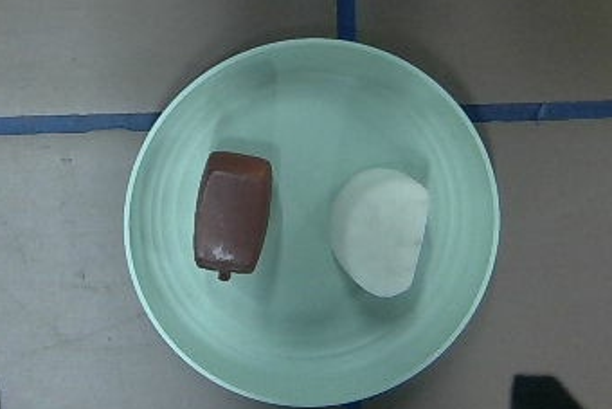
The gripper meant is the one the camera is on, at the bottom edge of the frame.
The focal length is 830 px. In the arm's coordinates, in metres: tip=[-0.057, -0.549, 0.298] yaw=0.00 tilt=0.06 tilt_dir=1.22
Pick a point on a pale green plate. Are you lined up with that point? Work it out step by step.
Pale green plate: pixel (290, 334)
Spot straight below the gripper: (204, 188)
Gap right in the picture ≈ 0.048 m
Gap up in the picture ≈ -0.091 m
Picture right, in the arm's axes = (cos(yaw), sin(yaw)) = (cos(0.00), sin(0.00)) = (1.000, 0.000)
Picture up, in the arm's axes = (-sin(yaw), cos(yaw)) = (0.000, 1.000)
Move = gap right × picture right + gap up × picture up = 0.048 × (1.000, 0.000) + (-0.091) × (0.000, 1.000) = (0.048, -0.091) m
New position = tip + move = (-0.057, -0.549) + (0.048, -0.091) = (-0.009, -0.640) m
Distance to move = √(0.048² + (-0.091)²) = 0.103 m
Lined up (within 0.02 m)? 0.103 ≥ 0.02, so no
